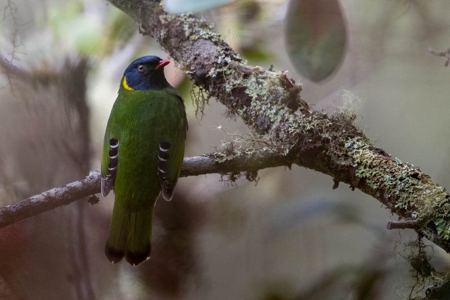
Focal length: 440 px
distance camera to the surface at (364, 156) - 14.7 inches.
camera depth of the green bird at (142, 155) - 14.6 inches.
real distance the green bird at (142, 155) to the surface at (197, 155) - 2.0 inches.
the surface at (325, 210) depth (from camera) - 16.1 inches.
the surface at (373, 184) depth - 14.4 inches.
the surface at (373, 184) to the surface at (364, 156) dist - 1.0 inches.
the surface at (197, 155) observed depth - 15.6 inches.
